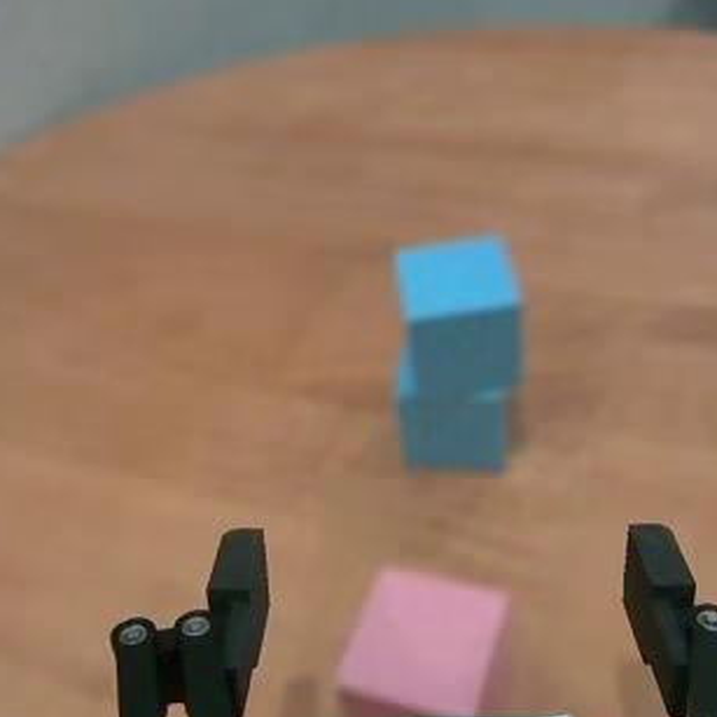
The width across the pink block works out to 3.0 cm.
